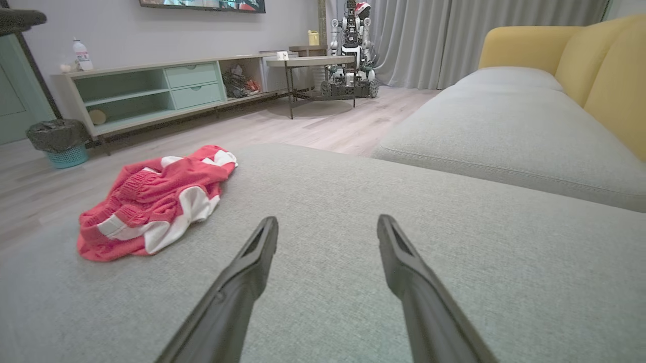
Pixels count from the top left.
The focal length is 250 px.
(1) Would you say pixel <396, 249> is behind pixel <193, 97>, depth-wise, from the camera's view?
Solution: No.
(2) Which is the closer of the two, pixel <340, 249> or pixel <343, 309>?
Solution: I'd say pixel <343, 309>.
(3) How do pixel <307, 192> and pixel <349, 139> compare, which is closer to the camera?
Solution: Pretty sure it's pixel <307, 192>.
